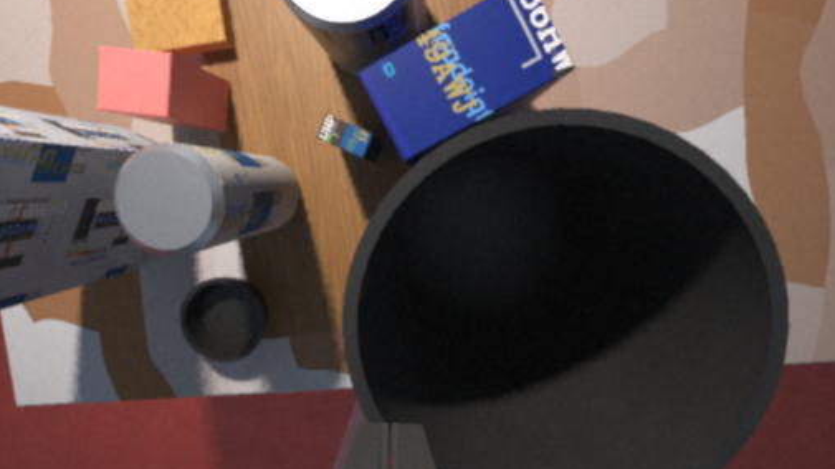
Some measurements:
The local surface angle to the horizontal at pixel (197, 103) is 90°.
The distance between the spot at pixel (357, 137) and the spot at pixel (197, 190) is 95 mm.
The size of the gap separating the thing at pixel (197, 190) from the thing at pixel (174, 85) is 25 mm.
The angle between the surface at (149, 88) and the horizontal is 0°.
